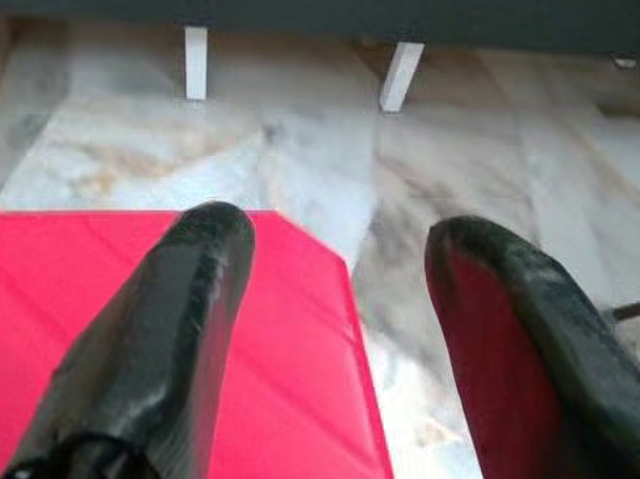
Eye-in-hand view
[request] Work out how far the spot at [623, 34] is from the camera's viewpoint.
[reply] Approx. 92.7 cm.
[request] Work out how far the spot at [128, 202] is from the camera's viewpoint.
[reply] Approx. 84.1 cm.
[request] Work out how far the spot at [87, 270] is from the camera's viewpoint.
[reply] Approx. 26.0 cm.
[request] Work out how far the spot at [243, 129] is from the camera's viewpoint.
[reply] Approx. 99.4 cm.
